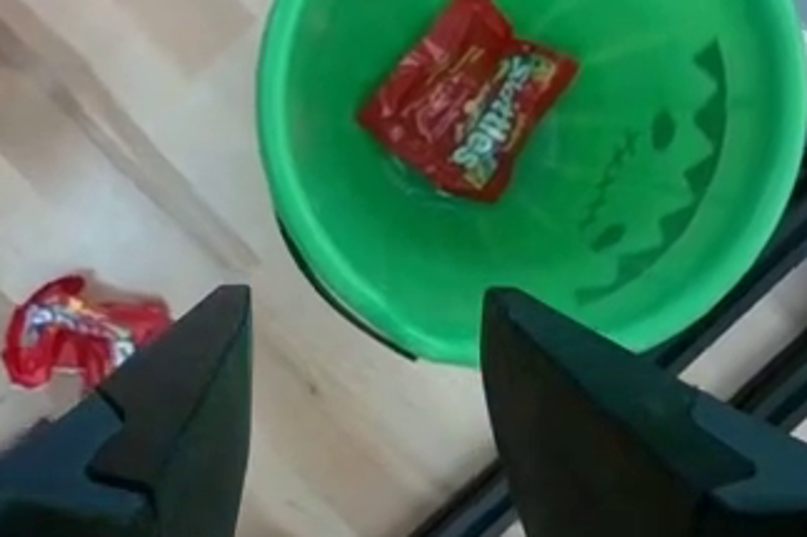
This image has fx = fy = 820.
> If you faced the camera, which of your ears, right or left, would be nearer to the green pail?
left
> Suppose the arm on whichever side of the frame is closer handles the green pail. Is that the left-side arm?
no
